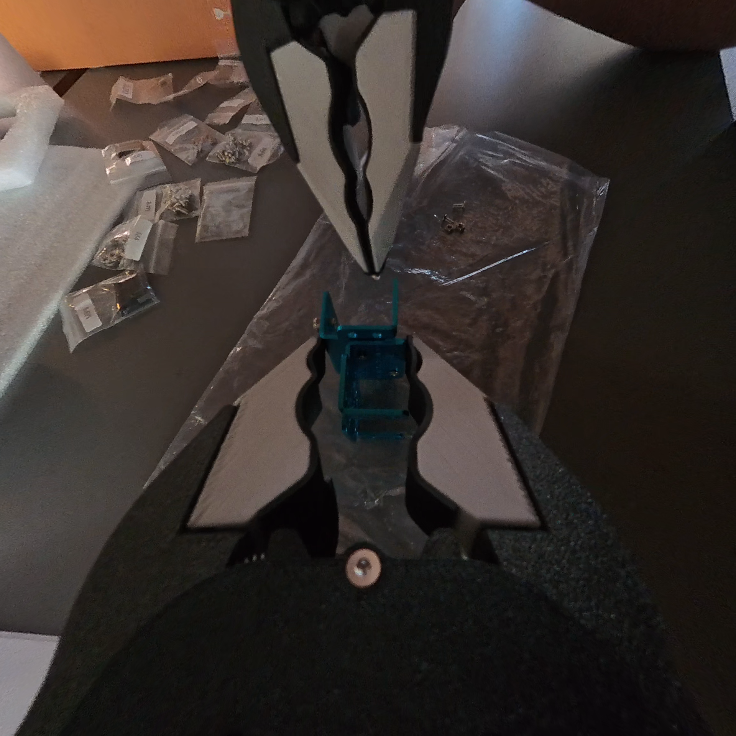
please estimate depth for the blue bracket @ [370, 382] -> 17.0 cm.
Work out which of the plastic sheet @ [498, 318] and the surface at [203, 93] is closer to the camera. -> The plastic sheet @ [498, 318].
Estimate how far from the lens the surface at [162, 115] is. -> 27.9 cm.
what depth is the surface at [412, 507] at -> 7.9 cm.
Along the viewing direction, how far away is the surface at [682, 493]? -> 14.4 cm.
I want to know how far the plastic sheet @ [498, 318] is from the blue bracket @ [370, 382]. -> 8.5 cm.
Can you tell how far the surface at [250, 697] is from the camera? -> 3.9 cm.
